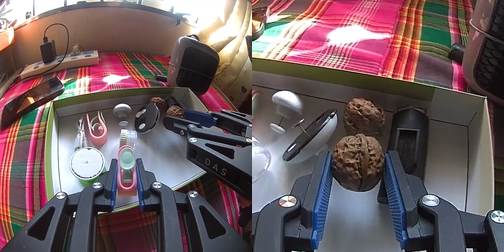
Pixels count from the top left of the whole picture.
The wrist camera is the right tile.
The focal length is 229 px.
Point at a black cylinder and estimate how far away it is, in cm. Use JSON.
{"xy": [410, 137], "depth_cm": 13.7}
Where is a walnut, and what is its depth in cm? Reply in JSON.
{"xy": [355, 161], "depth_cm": 10.6}
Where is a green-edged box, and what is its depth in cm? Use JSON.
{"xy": [480, 132], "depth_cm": 13.5}
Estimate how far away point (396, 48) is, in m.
0.231
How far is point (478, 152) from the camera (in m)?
0.132
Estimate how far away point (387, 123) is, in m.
0.167
